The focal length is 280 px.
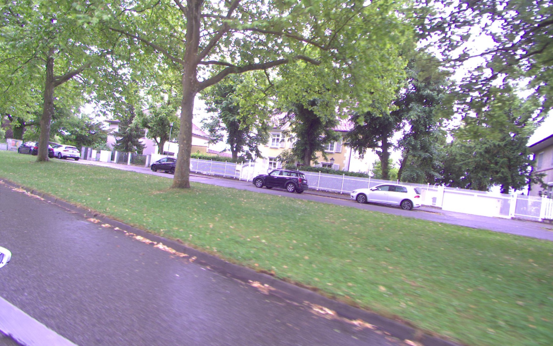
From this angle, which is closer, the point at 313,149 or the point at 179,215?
the point at 179,215

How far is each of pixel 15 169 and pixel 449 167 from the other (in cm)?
3545

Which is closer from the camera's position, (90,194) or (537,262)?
(537,262)

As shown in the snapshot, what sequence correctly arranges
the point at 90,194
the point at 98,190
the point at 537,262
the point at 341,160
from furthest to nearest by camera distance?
the point at 341,160
the point at 98,190
the point at 90,194
the point at 537,262

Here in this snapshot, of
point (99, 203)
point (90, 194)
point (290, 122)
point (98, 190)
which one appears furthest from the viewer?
point (290, 122)

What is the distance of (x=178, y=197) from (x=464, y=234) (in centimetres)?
946

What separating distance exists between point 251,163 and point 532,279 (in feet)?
80.4

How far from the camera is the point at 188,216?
7.53m

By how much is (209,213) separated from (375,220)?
526 centimetres

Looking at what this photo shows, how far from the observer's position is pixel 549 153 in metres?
27.0

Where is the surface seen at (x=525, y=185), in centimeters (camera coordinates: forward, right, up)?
(2256, 1965, -37)

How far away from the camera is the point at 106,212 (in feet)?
23.8

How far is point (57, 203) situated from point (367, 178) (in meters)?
20.0

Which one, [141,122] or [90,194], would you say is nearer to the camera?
[90,194]

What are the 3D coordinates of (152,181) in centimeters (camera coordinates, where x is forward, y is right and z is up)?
(1510, -664, -3)

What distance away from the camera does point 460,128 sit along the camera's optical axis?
337 inches

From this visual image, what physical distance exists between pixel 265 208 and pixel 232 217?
7.30 feet

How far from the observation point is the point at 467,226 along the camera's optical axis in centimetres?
1078

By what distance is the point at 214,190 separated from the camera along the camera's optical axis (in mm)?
13131

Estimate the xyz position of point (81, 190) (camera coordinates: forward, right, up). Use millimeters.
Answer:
(10328, -7142, -342)

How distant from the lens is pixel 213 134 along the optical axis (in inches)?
1278

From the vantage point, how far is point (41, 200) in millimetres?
8904

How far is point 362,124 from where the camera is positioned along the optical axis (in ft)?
30.1
